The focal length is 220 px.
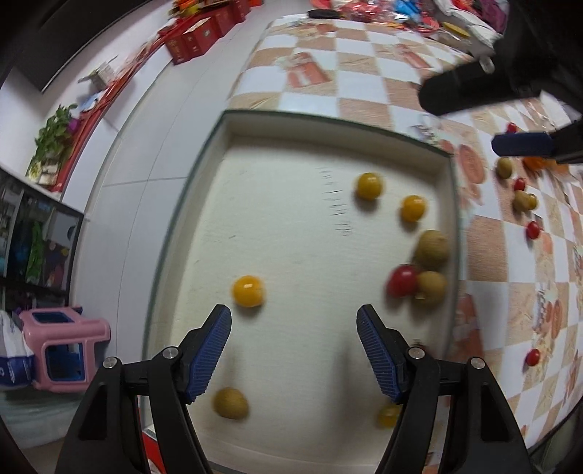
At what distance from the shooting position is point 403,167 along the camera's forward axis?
180 millimetres

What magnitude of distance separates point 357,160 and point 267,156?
0.08 meters

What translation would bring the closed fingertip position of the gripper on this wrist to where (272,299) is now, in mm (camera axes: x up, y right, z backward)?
(-2, -15, -29)

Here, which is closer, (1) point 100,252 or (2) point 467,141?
(2) point 467,141

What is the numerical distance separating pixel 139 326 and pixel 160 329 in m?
0.86

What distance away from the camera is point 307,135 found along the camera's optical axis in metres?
0.18

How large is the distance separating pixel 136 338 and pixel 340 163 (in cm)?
101.0

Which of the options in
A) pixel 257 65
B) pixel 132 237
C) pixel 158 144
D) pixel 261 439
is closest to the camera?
pixel 261 439

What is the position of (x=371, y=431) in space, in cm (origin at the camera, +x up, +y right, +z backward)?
(-14.8, 6.4, -13.1)

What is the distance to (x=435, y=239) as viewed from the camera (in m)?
0.14

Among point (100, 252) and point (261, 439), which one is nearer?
point (261, 439)

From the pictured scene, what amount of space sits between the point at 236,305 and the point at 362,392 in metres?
0.12

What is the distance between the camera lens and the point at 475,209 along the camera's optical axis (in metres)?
0.17

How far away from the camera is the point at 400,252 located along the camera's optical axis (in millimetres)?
163

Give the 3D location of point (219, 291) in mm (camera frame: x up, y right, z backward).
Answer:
(-32, -56, -164)

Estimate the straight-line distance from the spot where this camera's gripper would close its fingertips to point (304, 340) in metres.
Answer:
0.04

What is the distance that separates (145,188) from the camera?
887 mm

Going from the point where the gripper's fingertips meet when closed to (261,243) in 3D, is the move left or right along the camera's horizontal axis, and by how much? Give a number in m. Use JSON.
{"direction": "left", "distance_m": 0.024}

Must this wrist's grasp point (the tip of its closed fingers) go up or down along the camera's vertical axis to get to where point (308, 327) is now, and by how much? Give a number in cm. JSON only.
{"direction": "down", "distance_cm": 2.1}

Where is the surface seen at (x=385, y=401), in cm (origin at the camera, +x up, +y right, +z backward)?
(-12.0, 7.2, -13.6)

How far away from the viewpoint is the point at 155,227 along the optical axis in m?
0.83

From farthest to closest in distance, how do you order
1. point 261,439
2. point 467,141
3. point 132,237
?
point 132,237 → point 467,141 → point 261,439

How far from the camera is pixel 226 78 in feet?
3.37

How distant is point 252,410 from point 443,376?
0.14 meters

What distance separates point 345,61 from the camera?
0.23 metres

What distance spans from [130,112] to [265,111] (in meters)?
1.55
